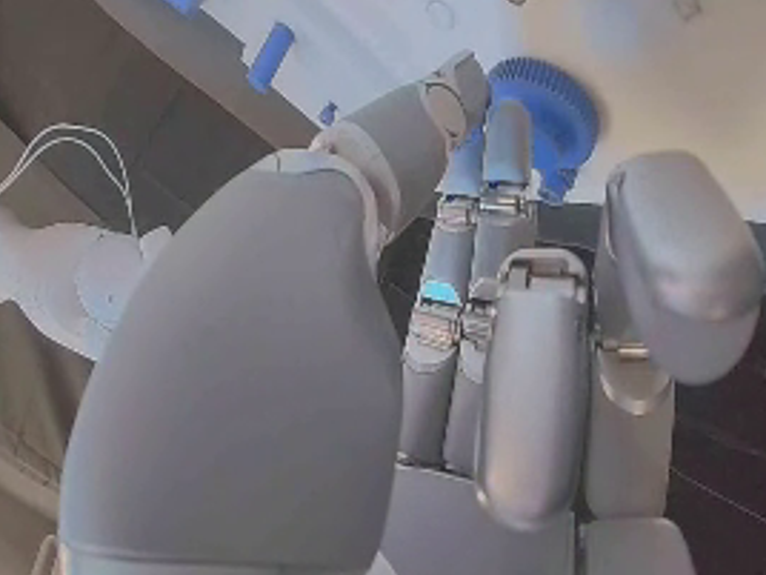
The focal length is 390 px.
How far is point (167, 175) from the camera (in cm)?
117.6
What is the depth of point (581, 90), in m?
0.153
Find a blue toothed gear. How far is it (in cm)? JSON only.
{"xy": [564, 121], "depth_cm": 15.9}
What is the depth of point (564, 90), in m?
0.151
